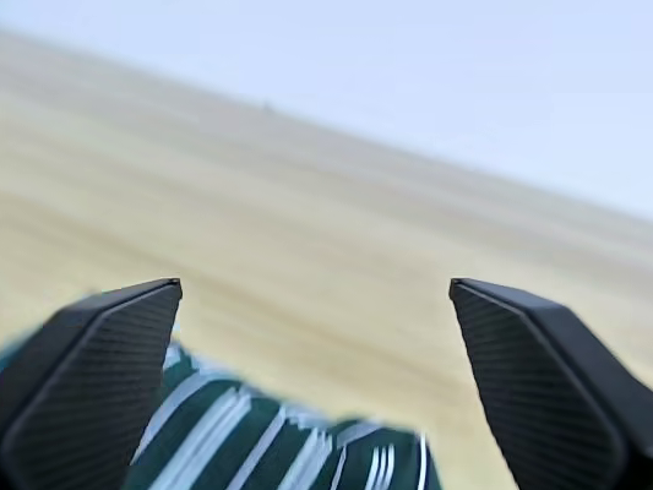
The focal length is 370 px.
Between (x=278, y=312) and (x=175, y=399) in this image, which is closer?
(x=175, y=399)

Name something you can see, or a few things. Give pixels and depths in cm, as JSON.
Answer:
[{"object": "striped cloth", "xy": [255, 463], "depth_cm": 15.8}]

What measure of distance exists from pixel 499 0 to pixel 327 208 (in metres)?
0.426

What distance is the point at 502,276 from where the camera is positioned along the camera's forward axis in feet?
1.167

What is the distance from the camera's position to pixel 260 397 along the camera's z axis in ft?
0.612

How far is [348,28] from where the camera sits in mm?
641

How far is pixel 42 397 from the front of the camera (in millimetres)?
52

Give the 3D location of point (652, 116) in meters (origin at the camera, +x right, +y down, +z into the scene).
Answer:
(0.477, -0.187, 0.555)

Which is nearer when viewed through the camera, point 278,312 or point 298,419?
point 298,419

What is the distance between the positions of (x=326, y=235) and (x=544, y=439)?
29.5 centimetres

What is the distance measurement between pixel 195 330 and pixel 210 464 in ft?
0.262

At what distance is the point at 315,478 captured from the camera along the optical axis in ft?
0.520

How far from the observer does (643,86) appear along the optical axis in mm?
542

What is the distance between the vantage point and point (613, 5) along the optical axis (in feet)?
1.670

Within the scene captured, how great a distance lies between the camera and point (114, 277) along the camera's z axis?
23.9cm

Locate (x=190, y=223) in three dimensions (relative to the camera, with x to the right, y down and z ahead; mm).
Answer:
(-118, -19, 321)

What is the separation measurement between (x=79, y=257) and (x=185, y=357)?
118 millimetres

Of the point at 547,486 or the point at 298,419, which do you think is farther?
the point at 298,419
